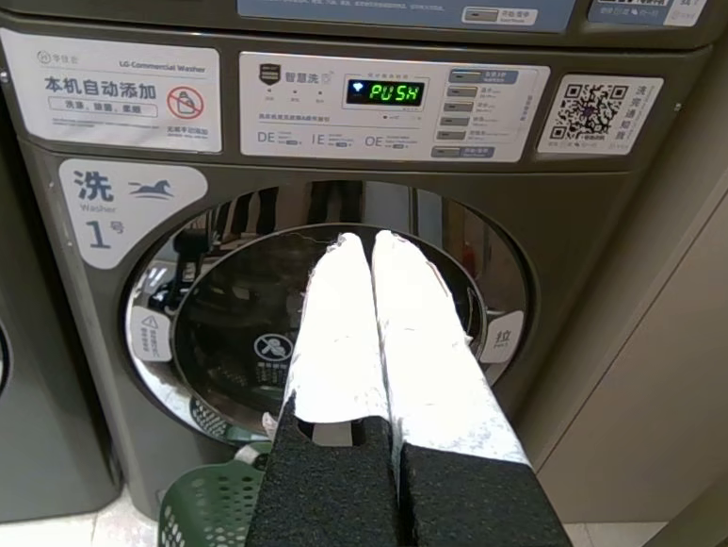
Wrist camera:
distance camera the green laundry basket at (x=208, y=527)
The distance from the camera to the green laundry basket at (x=208, y=527) is 1.055 m.
distance camera pixel (x=605, y=433)
The distance from the camera to pixel (x=605, y=433) is 1.044 m.
distance camera pixel (x=668, y=206)
The distance from the camera to pixel (x=668, y=206) is 0.743 m.
distance camera pixel (x=658, y=11)
The distance from the camera to pixel (x=658, y=11) is 0.552 m.
distance camera pixel (x=694, y=354)
The distance from the camera to pixel (x=694, y=354) is 0.909 m.
distance camera pixel (x=24, y=352)
The distance from the camera to pixel (x=24, y=352) is 0.813 m.
Quick one: depth of pixel (x=693, y=267)?
Relative to the camera, pixel (x=693, y=267) sits at a depth of 0.774 m.
depth from camera for pixel (x=273, y=228)
Along the camera's viewing axis, pixel (x=273, y=228) is 0.679 m out.
